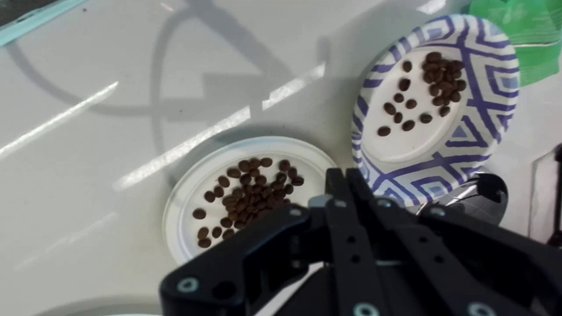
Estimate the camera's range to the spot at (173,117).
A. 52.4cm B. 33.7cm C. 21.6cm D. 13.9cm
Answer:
C.
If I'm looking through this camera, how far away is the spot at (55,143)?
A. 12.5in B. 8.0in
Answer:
B.
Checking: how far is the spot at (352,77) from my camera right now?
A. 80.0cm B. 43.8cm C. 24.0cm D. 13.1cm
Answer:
C.
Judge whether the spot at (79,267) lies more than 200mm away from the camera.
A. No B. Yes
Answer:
B.
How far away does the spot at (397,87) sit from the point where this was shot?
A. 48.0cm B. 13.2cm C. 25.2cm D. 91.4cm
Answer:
C.
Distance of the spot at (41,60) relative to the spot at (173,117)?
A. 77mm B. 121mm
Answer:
A.
